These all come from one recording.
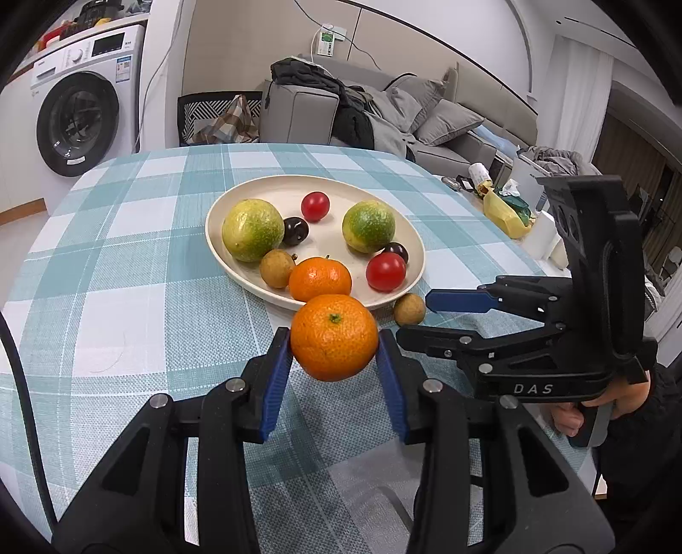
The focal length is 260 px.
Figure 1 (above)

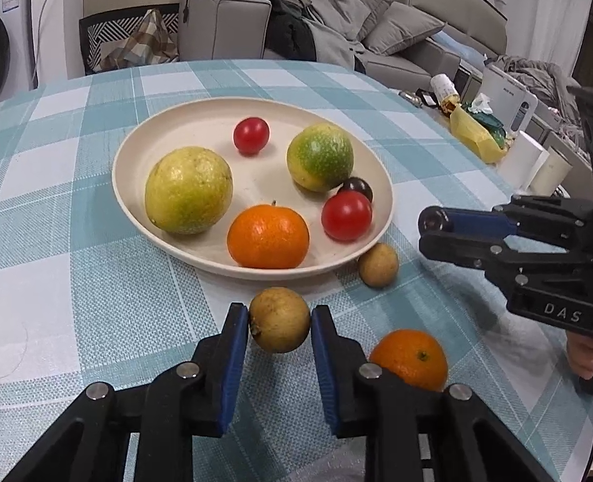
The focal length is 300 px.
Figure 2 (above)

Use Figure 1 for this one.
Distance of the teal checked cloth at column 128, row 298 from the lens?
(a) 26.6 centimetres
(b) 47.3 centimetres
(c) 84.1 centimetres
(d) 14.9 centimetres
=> (d)
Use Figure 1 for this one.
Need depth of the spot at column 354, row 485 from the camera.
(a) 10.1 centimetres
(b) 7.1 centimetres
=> (a)
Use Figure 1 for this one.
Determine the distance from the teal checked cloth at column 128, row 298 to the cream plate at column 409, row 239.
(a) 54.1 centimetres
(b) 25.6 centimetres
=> (b)
